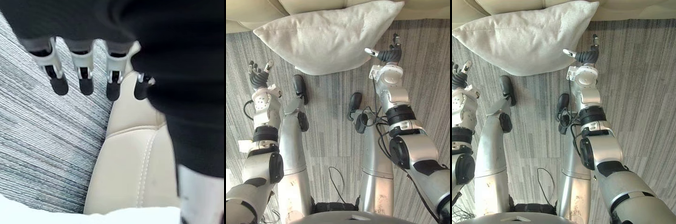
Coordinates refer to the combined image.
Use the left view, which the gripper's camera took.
[request] Tell me the distance from the camera to point <31, 10>. [cm] Leave out the unit.
[reply] 6.5
[request] Estimate the true distance between point <183, 64> and point <27, 13>. [cm] Leave out the unit.
[reply] 5.6
[request] So which is further, point <172, 218> or point <27, 13>?
[reply] point <172, 218>
[request] At what distance from the camera does point <142, 176> appear (cm)? Leave out the unit.
[reply] 25.6
